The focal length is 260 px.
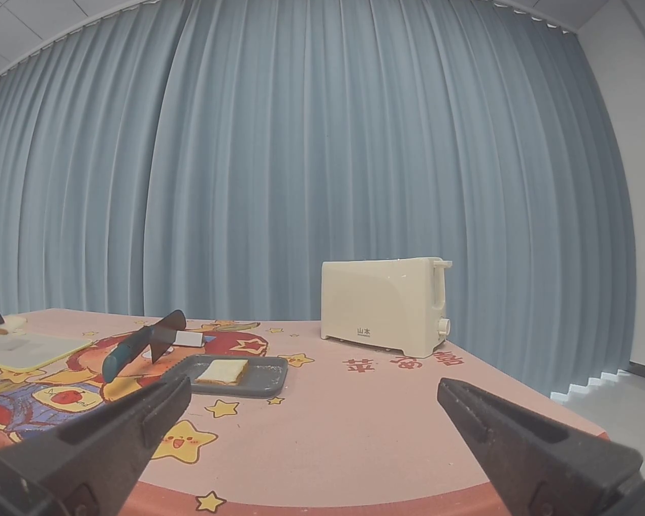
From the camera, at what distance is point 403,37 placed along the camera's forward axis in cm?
126.9

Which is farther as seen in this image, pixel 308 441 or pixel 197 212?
pixel 197 212

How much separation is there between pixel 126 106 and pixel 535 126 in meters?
2.47

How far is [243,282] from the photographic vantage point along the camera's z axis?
1.22 meters

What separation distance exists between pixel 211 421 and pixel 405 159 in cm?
132.9

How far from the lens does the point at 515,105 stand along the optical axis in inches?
49.65

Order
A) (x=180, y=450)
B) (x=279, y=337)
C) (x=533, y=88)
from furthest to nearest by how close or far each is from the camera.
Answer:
1. (x=533, y=88)
2. (x=279, y=337)
3. (x=180, y=450)

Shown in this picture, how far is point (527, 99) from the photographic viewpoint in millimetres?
1258

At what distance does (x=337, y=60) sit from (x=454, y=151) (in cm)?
81.3

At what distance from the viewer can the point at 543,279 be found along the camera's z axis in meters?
1.25

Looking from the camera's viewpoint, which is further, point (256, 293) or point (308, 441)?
point (256, 293)

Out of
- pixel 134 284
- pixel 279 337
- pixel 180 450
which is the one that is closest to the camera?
pixel 180 450

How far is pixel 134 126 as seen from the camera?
1199 mm

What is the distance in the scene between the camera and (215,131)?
124.4 centimetres

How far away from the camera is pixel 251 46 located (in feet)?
4.13

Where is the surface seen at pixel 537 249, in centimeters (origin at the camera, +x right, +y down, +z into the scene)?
(121.1, -4.4, 124.6)

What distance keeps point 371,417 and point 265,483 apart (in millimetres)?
127

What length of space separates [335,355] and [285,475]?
0.910ft

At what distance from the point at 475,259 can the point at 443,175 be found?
457 millimetres

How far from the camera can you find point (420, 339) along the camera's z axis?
1.312 feet

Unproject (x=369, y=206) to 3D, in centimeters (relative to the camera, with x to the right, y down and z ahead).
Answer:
(22.9, -24.7, 124.9)

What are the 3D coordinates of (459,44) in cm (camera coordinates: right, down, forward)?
(88.3, -135.5, 128.0)

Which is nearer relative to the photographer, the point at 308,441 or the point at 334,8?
the point at 308,441
